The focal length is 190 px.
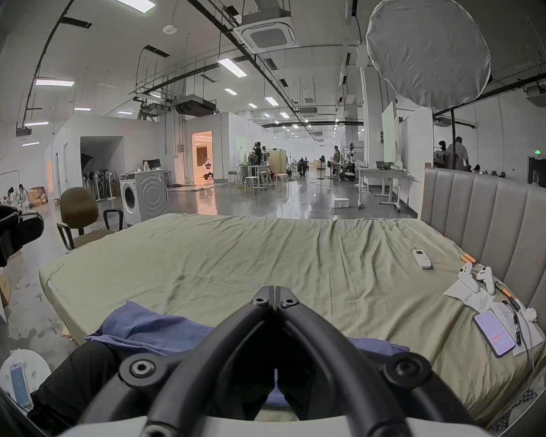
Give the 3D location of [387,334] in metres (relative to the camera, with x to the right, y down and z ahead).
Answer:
(0.260, 0.272, 0.342)

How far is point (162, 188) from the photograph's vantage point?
9.101ft

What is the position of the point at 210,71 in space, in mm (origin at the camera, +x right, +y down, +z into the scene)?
(-2481, -5677, 5785)

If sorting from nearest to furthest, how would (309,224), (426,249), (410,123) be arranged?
(426,249) → (309,224) → (410,123)

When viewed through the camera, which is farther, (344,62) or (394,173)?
(344,62)

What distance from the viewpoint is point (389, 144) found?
11.588ft

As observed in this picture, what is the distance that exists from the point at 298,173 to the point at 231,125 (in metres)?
3.370

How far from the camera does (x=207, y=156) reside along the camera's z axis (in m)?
7.600

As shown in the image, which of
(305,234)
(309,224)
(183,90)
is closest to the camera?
(305,234)

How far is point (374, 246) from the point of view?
77.6cm

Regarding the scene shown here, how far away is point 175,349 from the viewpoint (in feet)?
1.049

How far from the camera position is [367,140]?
17.407ft

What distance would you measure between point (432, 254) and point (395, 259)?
7.68 inches

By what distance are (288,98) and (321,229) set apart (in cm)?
819.8

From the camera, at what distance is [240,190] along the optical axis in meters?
5.951

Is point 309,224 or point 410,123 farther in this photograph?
point 410,123

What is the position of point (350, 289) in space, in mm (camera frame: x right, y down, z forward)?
(232, 216, 531)

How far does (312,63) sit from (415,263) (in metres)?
8.193

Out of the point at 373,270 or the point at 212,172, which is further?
the point at 212,172

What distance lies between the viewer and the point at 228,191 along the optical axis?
19.790 feet

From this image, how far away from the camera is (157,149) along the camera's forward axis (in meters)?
7.047

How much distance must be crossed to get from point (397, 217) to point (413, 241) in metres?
2.340

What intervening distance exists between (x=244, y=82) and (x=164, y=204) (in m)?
6.429
